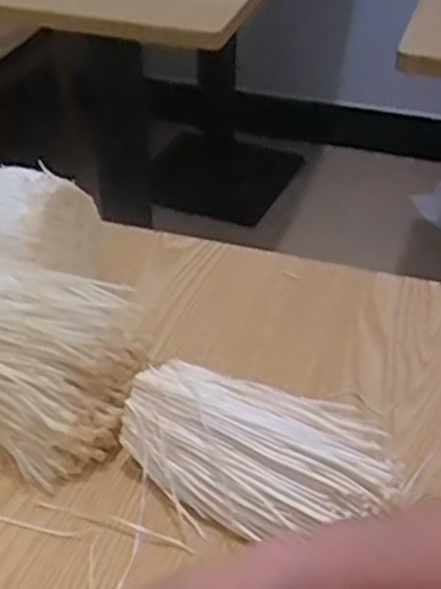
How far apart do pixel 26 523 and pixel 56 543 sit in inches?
0.90

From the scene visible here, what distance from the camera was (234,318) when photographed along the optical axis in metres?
0.540

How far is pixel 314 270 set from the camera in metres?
0.583

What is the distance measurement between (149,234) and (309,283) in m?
0.143

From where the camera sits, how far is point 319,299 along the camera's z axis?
0.556 metres

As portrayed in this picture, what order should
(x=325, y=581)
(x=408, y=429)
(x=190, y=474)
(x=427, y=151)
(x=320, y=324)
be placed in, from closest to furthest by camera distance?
(x=325, y=581)
(x=190, y=474)
(x=408, y=429)
(x=320, y=324)
(x=427, y=151)

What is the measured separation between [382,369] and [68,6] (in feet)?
3.871

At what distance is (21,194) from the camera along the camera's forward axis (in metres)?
0.502

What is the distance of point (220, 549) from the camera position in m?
0.387

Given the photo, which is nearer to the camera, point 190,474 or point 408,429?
point 190,474

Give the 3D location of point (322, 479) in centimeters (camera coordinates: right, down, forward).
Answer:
(5.2, 9.3, 37.7)

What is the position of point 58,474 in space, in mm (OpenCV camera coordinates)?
(-90, 101, 419)

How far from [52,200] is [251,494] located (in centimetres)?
23.6

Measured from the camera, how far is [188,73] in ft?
7.754

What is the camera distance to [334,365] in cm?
50.2

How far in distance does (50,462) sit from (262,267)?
23.7 cm

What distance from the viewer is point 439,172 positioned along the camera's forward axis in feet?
7.647

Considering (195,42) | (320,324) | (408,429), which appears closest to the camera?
(408,429)

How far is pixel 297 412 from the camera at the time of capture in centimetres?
42.5

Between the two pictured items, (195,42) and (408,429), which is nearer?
(408,429)

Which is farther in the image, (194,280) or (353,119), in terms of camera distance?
(353,119)

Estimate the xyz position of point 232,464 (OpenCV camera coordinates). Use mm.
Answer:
(6, 89, 391)

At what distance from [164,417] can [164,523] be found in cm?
5.7
